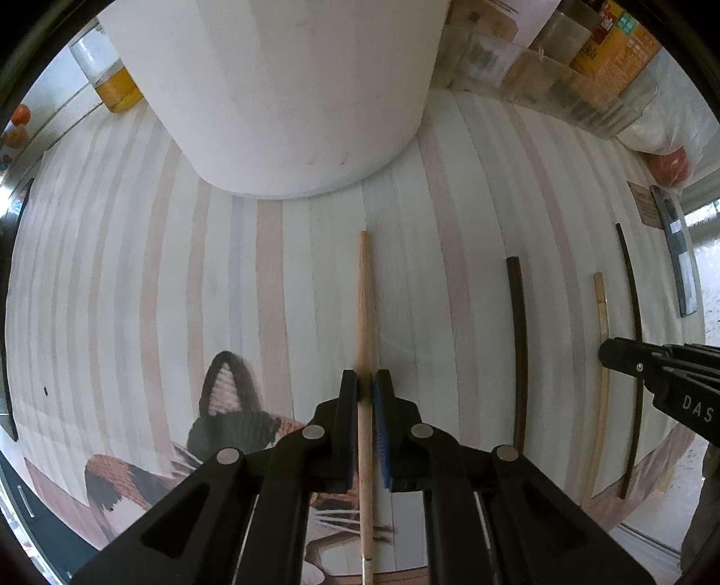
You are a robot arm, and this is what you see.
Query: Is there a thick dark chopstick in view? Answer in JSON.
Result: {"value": true}
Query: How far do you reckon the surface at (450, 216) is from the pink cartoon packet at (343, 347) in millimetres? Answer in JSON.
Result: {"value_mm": null}
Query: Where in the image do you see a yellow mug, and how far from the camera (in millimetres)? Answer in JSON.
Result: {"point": null, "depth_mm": null}
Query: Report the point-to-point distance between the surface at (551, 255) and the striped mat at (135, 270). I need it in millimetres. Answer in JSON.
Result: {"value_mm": 245}
